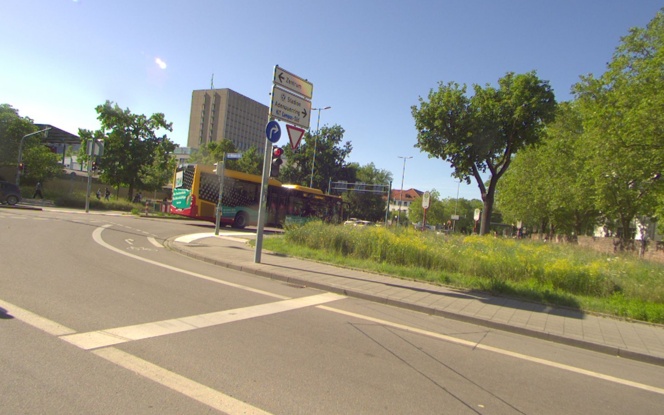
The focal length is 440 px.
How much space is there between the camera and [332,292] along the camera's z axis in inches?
385

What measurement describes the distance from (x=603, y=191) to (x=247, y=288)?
36835 millimetres

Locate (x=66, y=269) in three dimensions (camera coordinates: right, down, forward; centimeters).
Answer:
(-516, 115, 819)

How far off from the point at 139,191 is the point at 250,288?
54.9 m

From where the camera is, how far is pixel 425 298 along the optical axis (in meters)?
9.74

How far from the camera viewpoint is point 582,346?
7.53m

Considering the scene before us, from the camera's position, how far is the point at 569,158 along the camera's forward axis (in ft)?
133

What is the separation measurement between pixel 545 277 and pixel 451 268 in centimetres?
248

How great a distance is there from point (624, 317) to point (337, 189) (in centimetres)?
6492

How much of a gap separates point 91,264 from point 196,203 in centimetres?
1392

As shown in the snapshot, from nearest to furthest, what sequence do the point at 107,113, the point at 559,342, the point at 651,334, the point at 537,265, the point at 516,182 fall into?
the point at 559,342 < the point at 651,334 < the point at 537,265 < the point at 107,113 < the point at 516,182

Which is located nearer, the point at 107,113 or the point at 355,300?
the point at 355,300

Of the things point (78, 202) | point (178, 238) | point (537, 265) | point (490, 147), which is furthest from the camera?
point (78, 202)

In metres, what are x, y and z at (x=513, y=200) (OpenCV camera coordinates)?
(21.02, -0.79, 52.19)

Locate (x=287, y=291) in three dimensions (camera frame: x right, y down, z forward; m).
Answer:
(-0.93, 1.71, 9.11)

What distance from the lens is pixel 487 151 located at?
24.6 m

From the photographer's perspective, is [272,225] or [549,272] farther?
[272,225]

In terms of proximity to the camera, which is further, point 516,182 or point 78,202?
point 516,182

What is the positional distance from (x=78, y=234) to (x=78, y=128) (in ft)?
137

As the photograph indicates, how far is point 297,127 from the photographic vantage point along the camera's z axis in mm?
12843

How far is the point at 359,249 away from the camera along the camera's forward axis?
48.0ft

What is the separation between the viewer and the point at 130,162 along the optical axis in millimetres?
48499

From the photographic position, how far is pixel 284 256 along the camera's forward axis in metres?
14.1
